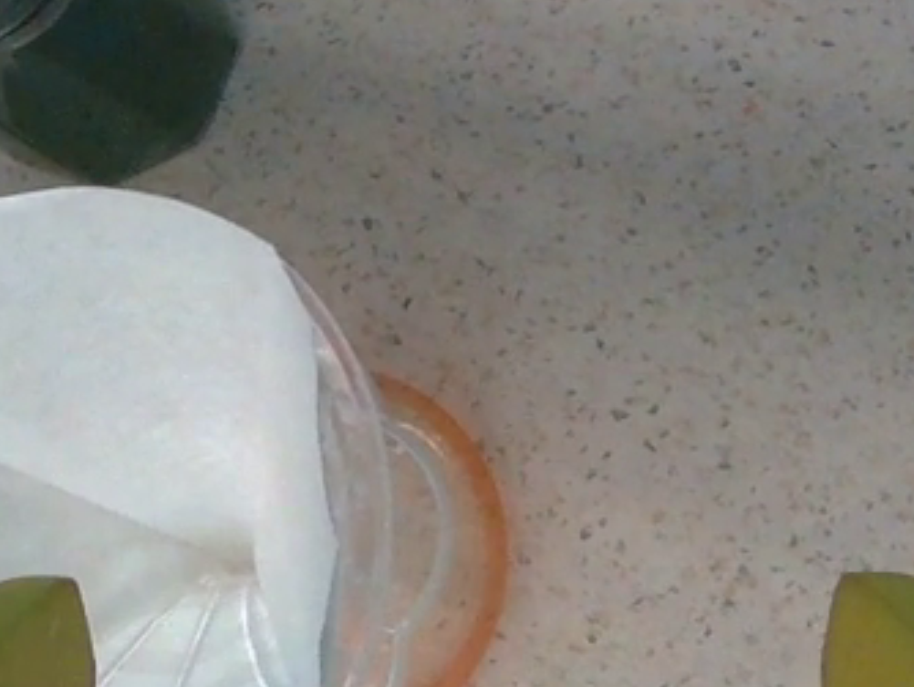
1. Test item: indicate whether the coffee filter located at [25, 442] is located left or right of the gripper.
Left.
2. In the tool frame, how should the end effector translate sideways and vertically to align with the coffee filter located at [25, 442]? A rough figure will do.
Left by 7 centimetres, then down by 4 centimetres.
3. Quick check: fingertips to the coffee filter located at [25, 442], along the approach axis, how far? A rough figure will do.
8 centimetres.
